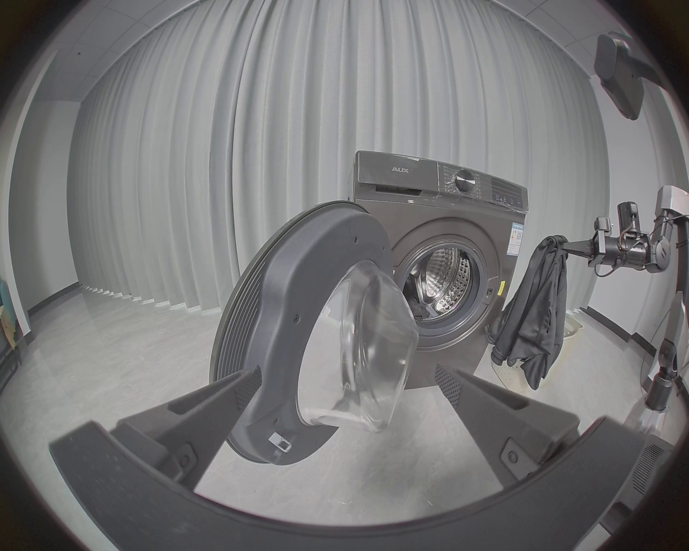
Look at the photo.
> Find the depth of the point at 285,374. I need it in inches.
It's roughly 6.5 in from the lens.
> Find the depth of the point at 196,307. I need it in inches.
It's roughly 46.9 in from the lens.
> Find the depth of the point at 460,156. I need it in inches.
It's roughly 34.4 in from the lens.
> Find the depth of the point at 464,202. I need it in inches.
It's roughly 17.6 in from the lens.
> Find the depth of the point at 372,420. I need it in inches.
It's roughly 7.6 in from the lens.
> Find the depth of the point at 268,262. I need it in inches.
It's roughly 6.1 in from the lens.
